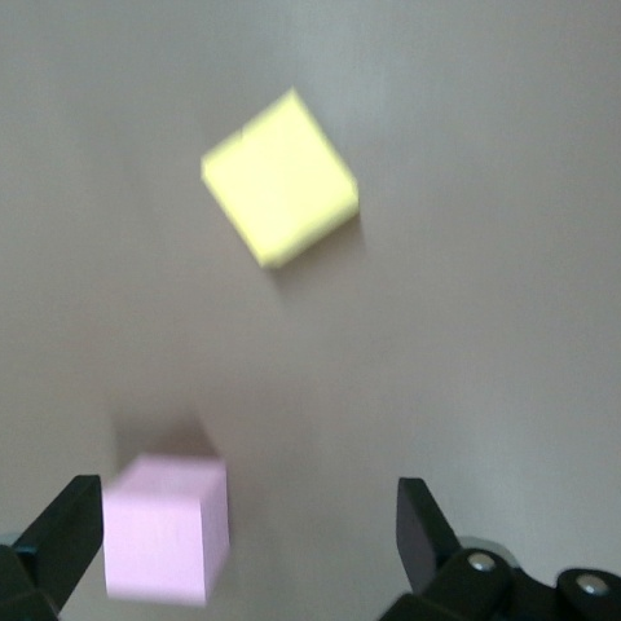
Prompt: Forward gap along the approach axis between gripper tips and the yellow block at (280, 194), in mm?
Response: 111 millimetres

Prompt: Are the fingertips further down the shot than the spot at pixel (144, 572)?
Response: no

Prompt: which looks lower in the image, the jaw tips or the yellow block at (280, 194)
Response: the jaw tips

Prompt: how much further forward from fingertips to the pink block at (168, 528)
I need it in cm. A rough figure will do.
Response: 12 centimetres

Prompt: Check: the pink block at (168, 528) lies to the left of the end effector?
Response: yes

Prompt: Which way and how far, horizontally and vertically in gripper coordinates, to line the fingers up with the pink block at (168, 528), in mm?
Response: left by 56 millimetres, then down by 74 millimetres

